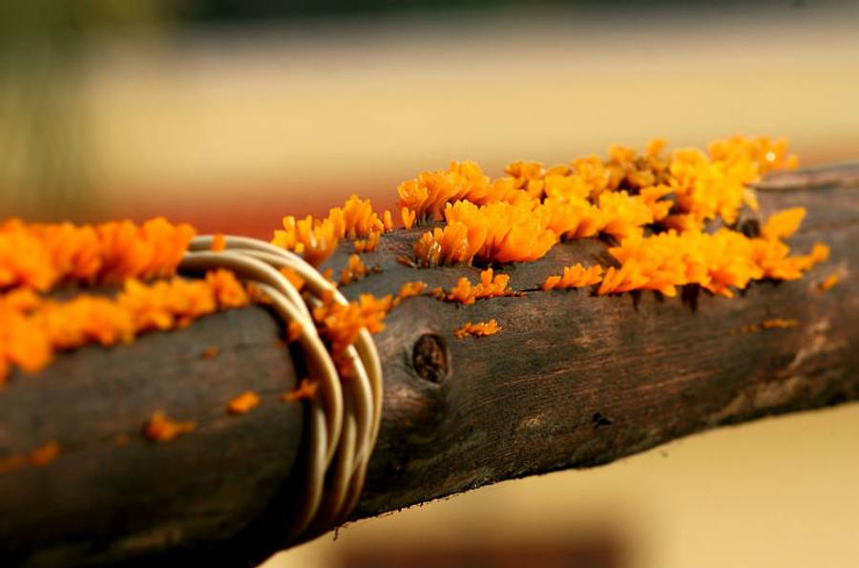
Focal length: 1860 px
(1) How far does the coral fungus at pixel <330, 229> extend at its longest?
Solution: ~0.03 m.
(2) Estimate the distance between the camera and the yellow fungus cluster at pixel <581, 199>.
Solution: ~0.62 m.
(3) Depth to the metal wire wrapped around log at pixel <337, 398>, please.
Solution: ~0.49 m.
